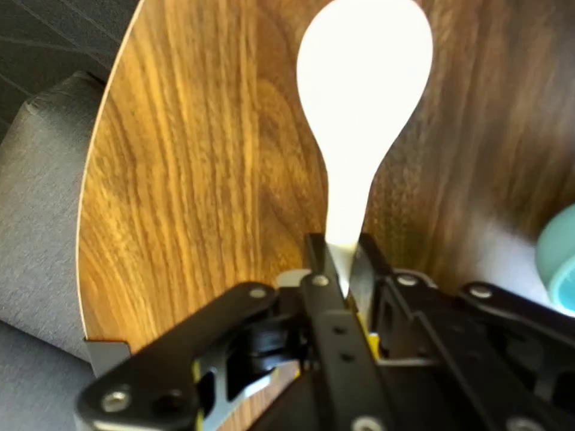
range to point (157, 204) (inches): 8.4
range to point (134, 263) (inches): 9.3
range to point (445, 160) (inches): 8.0
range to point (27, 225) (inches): 41.6
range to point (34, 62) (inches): 47.3
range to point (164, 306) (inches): 10.1
